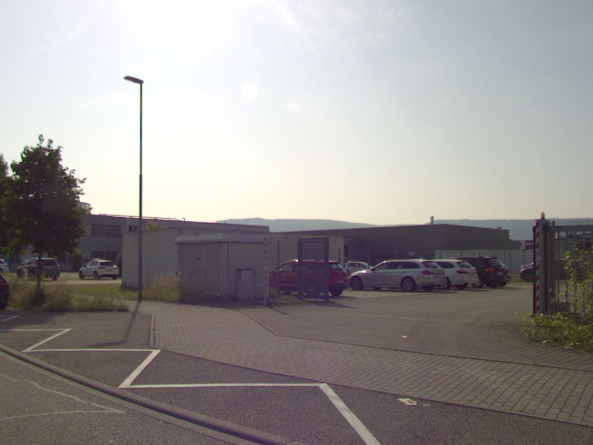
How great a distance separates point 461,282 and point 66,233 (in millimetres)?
17944

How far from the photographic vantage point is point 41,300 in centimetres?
1652

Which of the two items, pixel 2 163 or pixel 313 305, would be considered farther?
pixel 2 163

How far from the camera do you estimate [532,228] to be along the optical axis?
11.2 metres

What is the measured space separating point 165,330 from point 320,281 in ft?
24.8

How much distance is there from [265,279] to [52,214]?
7678 millimetres

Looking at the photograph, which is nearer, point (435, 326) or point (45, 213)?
point (435, 326)

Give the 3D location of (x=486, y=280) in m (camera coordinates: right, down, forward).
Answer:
(9.60, 2.90, 27.92)

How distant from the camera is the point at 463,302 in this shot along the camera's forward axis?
19.3 m

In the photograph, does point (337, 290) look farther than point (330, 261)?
Yes

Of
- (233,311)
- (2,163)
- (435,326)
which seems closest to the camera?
(435,326)

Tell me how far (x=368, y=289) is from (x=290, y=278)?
785cm

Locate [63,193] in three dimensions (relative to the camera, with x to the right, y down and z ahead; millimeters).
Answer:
(-8007, -976, 17602)

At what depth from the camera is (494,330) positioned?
11075mm

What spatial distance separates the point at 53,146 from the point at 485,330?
49.7 feet

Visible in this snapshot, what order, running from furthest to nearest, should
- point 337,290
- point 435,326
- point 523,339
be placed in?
1. point 337,290
2. point 435,326
3. point 523,339

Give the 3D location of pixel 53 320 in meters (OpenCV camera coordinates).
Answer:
(-6.57, 2.58, 13.76)

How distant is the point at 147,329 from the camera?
458 inches

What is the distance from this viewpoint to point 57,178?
700 inches

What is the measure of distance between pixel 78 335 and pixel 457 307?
1108 cm

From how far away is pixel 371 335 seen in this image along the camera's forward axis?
34.2 ft

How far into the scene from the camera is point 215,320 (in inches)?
534

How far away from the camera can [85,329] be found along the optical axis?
11.9 metres
